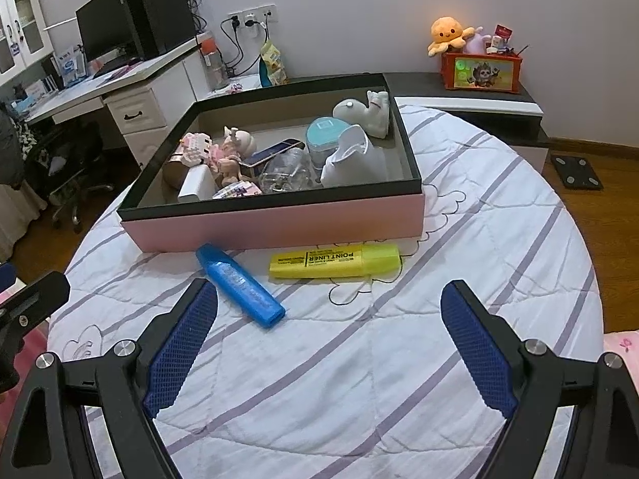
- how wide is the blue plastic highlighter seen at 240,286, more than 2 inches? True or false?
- False
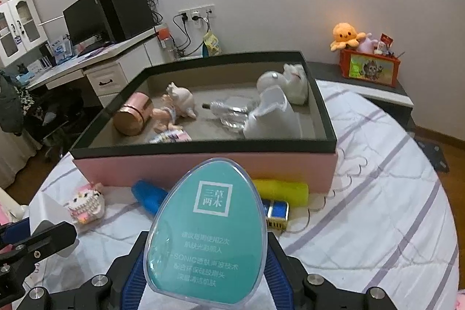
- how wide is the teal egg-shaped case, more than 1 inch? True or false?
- True
